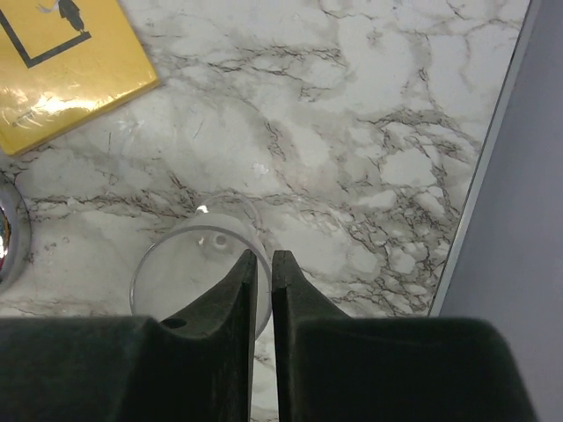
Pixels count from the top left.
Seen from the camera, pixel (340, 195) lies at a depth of thirty-five centimetres.
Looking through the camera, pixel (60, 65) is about twenty-nine centimetres away.
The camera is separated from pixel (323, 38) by thirty-three centimetres.
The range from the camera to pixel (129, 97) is thirty-one centimetres.
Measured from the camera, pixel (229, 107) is thirty-three centimetres away.
